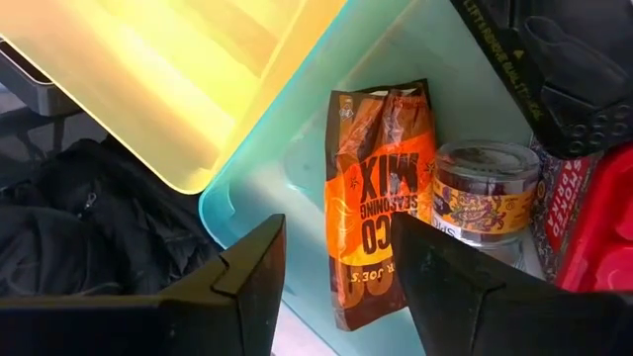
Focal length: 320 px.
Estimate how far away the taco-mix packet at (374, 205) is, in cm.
15.3
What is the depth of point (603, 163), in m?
0.080
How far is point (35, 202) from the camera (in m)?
0.510
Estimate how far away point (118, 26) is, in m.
0.220
